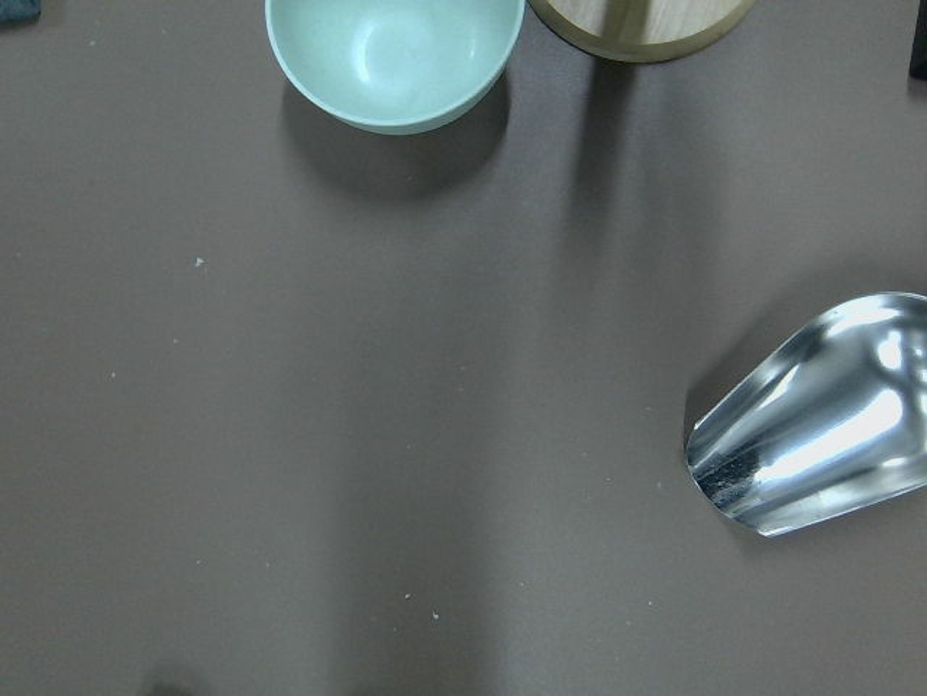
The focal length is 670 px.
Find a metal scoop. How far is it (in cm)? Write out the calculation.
Location: (819, 438)
Endpoints: (792, 337), (849, 510)
Apparent span = sqrt((849 - 792)^2 + (510 - 337)^2) = 182 px
Actual span ≈ 9.6 cm
Distance from the camera = focal length * actual span / apparent span = 670 * 9.6 / 182 = 35.3 cm
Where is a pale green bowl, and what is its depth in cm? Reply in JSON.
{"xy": [391, 65], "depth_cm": 39.1}
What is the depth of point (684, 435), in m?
0.371
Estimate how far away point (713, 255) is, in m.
0.376
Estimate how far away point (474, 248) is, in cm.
38.7
